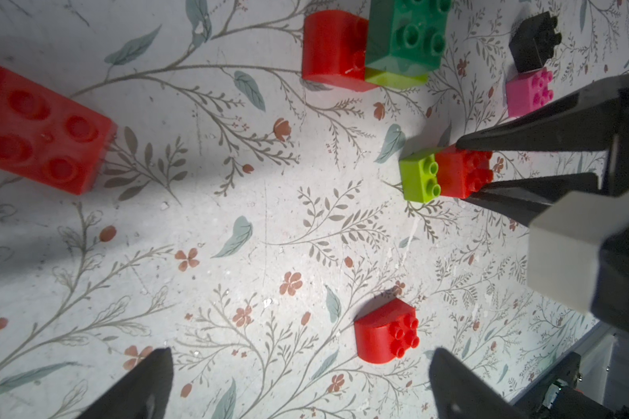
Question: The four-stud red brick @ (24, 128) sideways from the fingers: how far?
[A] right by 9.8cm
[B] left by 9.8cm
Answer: [B] left by 9.8cm

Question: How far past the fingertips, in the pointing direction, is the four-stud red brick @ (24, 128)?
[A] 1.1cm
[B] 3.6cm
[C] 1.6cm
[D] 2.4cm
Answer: [B] 3.6cm

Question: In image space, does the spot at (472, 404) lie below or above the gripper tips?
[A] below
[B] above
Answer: [A] below

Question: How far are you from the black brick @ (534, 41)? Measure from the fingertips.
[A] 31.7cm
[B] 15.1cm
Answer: [A] 31.7cm

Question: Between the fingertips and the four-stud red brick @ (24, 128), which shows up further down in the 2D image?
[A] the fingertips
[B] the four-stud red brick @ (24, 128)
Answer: [A] the fingertips

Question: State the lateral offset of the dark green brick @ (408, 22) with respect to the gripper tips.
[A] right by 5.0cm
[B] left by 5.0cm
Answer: [A] right by 5.0cm

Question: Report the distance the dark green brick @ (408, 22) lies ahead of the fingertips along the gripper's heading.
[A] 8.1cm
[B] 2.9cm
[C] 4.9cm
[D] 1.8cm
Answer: [A] 8.1cm

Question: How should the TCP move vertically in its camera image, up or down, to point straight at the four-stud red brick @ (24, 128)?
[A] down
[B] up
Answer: [B] up

